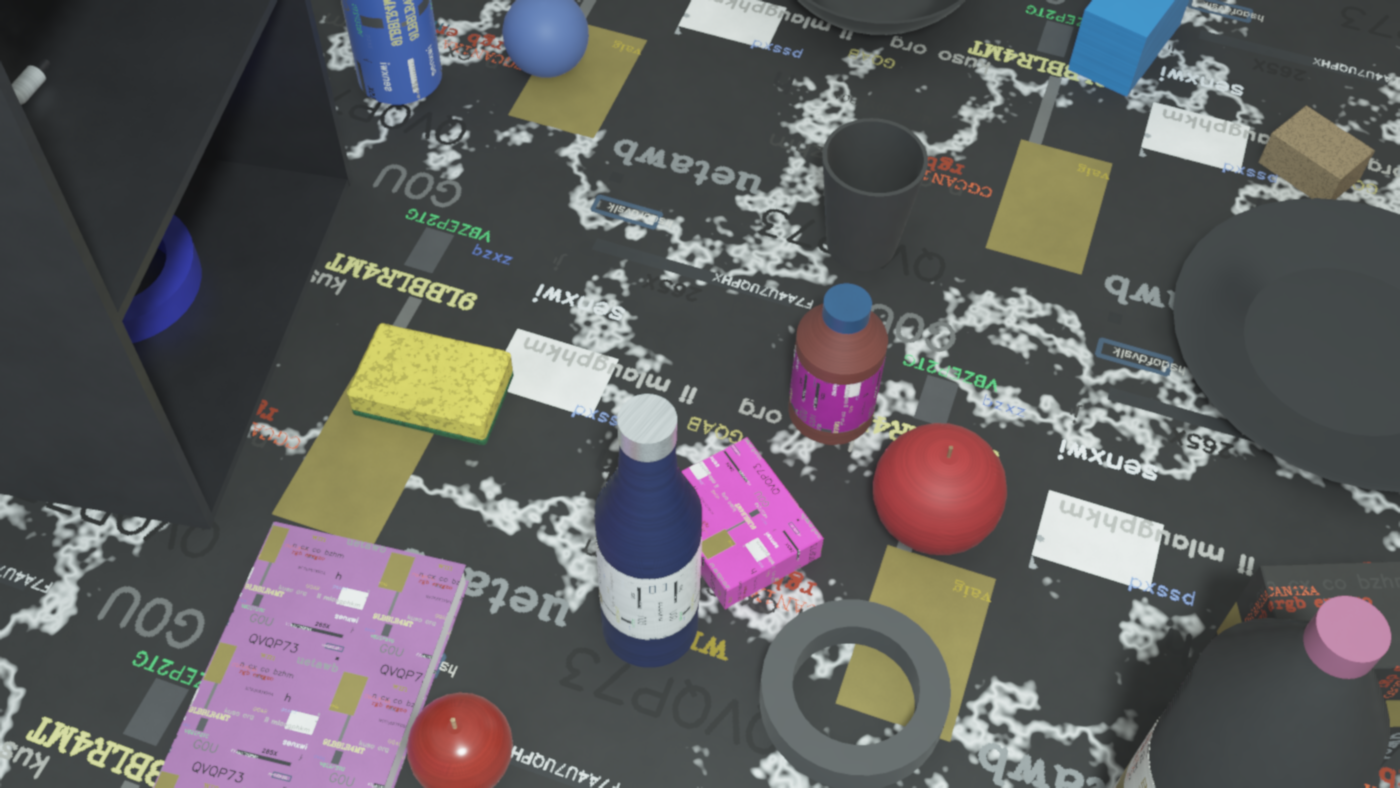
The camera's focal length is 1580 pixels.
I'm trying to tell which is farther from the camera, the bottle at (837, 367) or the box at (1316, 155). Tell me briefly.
The box is further.
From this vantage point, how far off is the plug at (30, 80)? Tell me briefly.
About 92.2 cm.
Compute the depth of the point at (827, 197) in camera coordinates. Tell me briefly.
Close to 110.4 cm.
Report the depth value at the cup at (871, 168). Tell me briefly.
Maybe 113.7 cm.
